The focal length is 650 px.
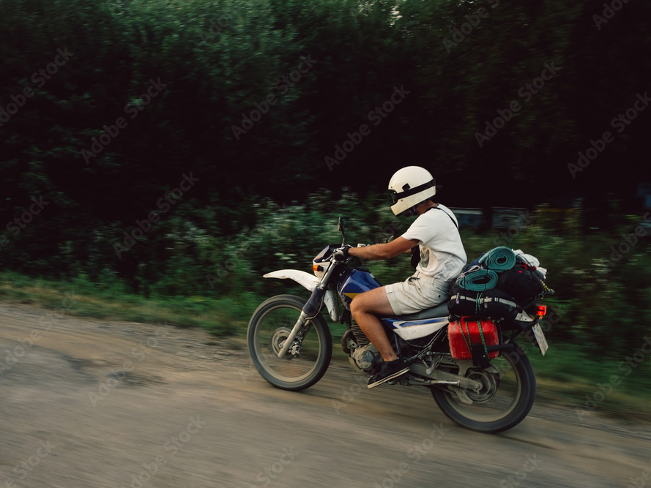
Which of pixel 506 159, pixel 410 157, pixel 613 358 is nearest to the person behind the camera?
pixel 613 358

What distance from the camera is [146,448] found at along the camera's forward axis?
13.9 feet

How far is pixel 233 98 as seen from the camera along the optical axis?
56.8 ft

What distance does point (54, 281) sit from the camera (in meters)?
12.6

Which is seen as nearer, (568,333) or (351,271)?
(351,271)

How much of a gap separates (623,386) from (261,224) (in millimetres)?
6948

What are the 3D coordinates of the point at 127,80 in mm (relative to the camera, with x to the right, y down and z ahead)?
(-4916, -4078, 16041)

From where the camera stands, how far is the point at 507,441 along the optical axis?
4.65m

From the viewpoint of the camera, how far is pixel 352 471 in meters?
4.04

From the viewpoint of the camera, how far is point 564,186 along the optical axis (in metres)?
18.2

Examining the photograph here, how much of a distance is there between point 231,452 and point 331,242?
6.03 meters

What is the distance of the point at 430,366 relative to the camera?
5039 millimetres

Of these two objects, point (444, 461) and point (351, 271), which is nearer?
point (444, 461)

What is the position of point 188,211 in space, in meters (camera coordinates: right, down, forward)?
(-3.36, -0.79, 15.83)

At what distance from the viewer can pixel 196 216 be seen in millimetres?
15481

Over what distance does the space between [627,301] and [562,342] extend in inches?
32.3

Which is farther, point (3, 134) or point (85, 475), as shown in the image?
point (3, 134)

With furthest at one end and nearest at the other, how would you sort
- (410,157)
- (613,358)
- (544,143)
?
(410,157) > (544,143) > (613,358)

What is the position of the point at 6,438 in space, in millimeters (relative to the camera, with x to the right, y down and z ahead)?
(-2128, 1301, 4298)

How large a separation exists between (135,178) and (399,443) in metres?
13.4

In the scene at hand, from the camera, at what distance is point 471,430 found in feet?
16.0

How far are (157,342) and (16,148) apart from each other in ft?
32.3

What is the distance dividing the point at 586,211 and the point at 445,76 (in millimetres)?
8513
